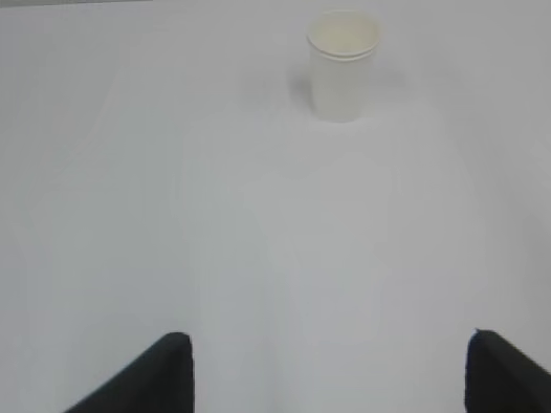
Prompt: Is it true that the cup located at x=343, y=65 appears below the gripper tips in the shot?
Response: no

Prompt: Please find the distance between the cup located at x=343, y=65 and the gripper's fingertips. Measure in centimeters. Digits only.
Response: 40.3

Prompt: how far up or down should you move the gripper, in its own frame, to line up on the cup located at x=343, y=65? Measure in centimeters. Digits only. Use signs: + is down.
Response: -5.1

